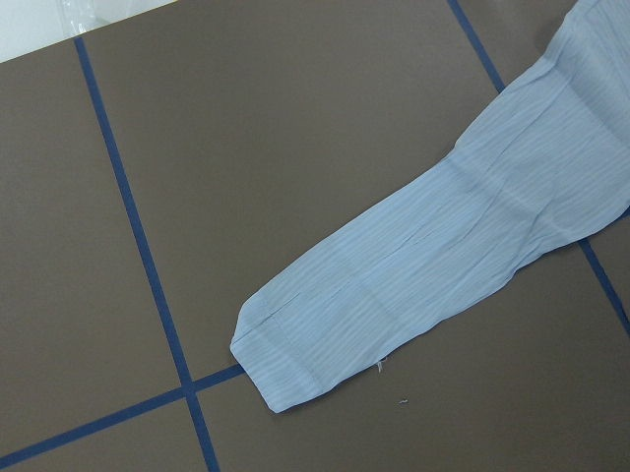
deeper of the point at (x=430, y=45) and the point at (x=71, y=345) - The point at (x=430, y=45).
camera-to-point at (x=237, y=91) distance - 48 cm.
the point at (x=28, y=436) depth from viewpoint - 41 cm.
the point at (x=237, y=91) ↔ the point at (x=390, y=358) distance - 31 cm.
distance from camera to the point at (x=283, y=184) - 46 cm.
the point at (x=390, y=358) camera range - 42 cm.
